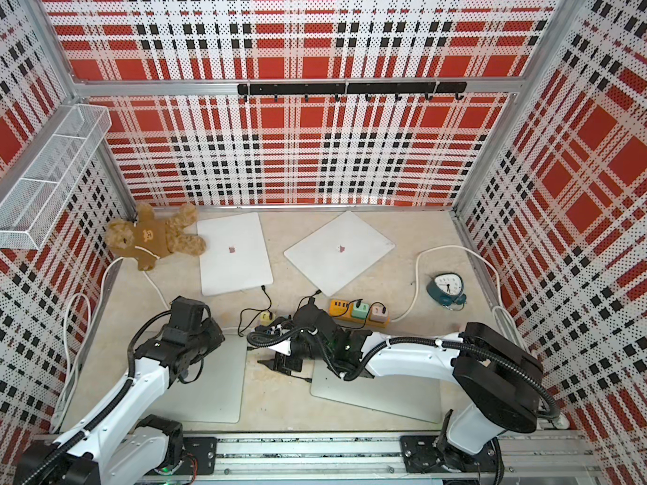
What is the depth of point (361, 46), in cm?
85.1
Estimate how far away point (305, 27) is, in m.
0.820
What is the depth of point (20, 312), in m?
0.747
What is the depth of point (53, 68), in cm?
85.2
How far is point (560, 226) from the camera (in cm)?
82.9
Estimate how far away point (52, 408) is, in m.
0.847
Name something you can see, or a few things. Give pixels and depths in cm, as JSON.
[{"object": "white wire mesh basket", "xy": [25, 218], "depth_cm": 69.5}, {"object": "black hook rail", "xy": [307, 90], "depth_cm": 89.7}, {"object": "brown teddy bear", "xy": [147, 238], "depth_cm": 104.7}]
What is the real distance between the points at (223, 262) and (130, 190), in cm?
44.5
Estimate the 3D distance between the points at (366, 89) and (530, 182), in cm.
50.9
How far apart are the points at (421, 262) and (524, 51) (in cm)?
60.7
